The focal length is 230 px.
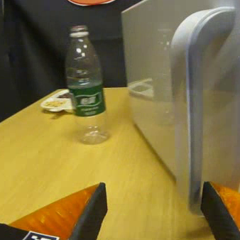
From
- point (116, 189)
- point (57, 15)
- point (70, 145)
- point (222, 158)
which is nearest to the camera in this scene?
point (222, 158)

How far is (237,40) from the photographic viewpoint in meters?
0.102

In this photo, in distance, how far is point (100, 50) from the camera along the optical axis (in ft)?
2.709

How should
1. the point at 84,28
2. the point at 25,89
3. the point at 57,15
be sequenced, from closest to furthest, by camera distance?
the point at 84,28 → the point at 57,15 → the point at 25,89

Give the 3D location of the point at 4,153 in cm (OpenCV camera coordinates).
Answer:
(-21.3, 7.4, 37.4)

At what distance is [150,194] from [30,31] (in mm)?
867

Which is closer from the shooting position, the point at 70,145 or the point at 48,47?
the point at 70,145

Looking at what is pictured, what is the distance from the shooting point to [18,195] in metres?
0.264

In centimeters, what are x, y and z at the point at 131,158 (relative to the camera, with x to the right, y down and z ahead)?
(1.5, 6.6, 34.3)

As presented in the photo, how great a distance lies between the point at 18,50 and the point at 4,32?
0.377 feet

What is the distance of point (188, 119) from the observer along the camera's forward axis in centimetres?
11.8

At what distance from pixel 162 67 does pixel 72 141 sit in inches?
9.86

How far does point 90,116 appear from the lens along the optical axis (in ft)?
1.257

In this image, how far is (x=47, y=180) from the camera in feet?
0.983

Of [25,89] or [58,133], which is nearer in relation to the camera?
[58,133]

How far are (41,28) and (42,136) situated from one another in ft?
2.035

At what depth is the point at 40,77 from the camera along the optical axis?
2.955 ft

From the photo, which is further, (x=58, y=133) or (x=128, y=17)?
(x=58, y=133)

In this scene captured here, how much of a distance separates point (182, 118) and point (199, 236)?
152 millimetres

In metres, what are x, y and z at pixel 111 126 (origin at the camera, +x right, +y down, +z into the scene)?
(-0.017, 0.016, 0.457)

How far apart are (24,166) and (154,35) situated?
0.287m

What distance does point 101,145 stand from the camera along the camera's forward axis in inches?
15.21

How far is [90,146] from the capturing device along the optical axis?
386 millimetres
